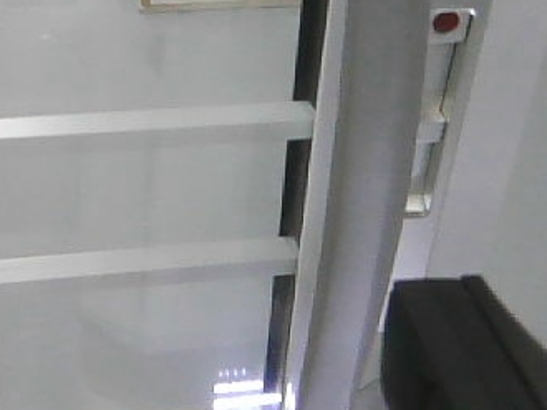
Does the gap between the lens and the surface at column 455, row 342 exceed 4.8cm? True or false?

true

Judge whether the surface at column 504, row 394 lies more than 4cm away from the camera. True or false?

true

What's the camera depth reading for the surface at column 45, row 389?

50.9cm

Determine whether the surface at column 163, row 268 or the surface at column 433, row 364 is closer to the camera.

the surface at column 433, row 364

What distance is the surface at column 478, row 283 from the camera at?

12.2cm

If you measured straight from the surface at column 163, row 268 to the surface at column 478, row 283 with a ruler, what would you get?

26.6cm

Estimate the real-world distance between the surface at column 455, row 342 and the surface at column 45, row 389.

44.5cm

